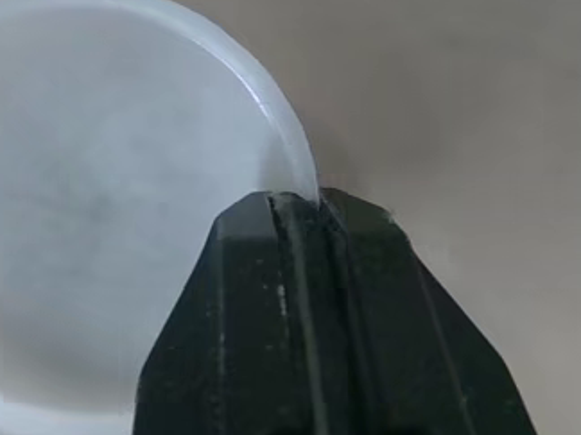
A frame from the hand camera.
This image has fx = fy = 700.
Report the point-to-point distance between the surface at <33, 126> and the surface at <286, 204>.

0.040 meters

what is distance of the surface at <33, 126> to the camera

0.101 meters

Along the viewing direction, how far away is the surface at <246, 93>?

0.098 meters

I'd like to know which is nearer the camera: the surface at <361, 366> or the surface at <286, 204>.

the surface at <361, 366>

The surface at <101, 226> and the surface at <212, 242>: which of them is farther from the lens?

the surface at <101, 226>

